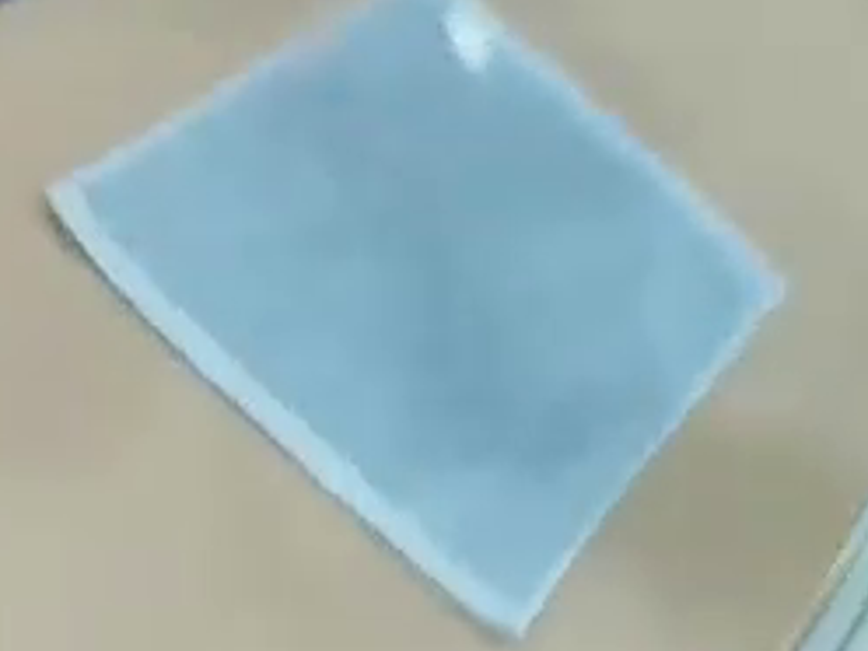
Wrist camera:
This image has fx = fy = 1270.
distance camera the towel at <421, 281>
70.9 centimetres or so.
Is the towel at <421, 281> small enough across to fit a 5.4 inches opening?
no
